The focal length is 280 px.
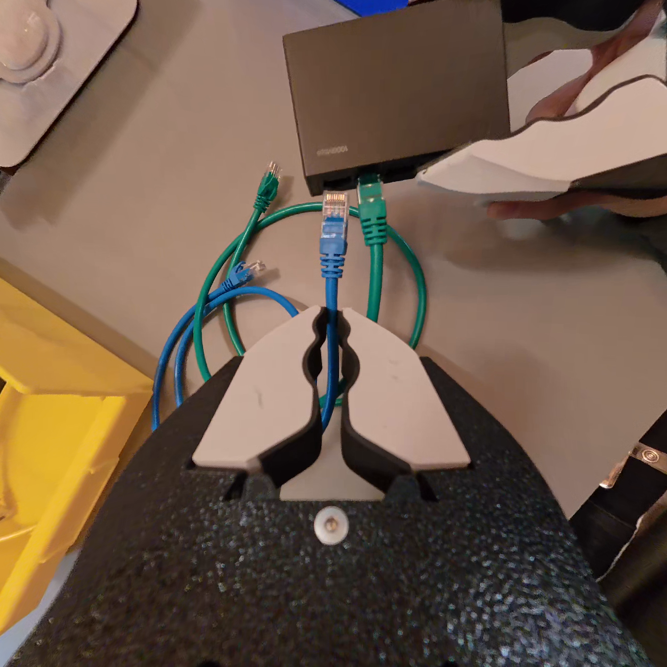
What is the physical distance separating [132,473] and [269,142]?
27.5cm

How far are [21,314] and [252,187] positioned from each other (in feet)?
0.712

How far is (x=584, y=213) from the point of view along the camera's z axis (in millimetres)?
205

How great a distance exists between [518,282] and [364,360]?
180mm

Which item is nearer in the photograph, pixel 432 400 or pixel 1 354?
pixel 432 400

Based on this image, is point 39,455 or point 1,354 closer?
point 1,354

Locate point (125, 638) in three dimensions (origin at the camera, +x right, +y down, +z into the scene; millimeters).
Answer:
(-28, 41, 38)

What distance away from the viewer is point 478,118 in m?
0.108

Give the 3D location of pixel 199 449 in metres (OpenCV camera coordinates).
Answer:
(-0.031, 0.027, 0.065)

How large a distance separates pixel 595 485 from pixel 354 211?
0.263 meters

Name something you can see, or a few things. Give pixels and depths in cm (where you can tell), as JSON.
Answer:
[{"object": "yellow bin", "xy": [47, 415], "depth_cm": 26.5}, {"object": "black switch", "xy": [397, 93], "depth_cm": 10.8}, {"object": "blue cord", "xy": [330, 324]}, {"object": "green cord", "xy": [375, 260]}]

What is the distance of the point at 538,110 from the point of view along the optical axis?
0.160 metres

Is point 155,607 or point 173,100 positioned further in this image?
point 173,100

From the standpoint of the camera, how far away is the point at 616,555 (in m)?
0.203

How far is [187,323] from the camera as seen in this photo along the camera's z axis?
250 mm

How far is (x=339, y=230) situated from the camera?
0.130 metres

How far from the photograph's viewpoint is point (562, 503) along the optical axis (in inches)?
7.70

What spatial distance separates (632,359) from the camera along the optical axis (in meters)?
0.194
